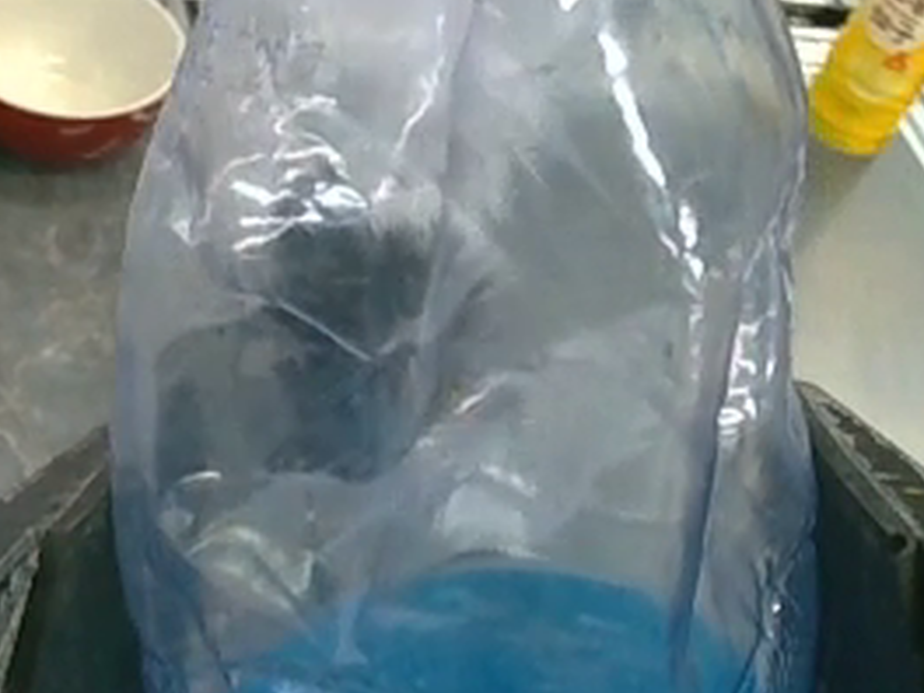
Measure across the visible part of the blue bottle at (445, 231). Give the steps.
True span ≈ 5.0 cm
Opposite edges: (131, 231), (789, 231)
Span in pixels = 789 - 131 = 658 px
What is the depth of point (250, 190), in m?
0.096
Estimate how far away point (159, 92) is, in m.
0.672
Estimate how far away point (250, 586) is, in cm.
9.7
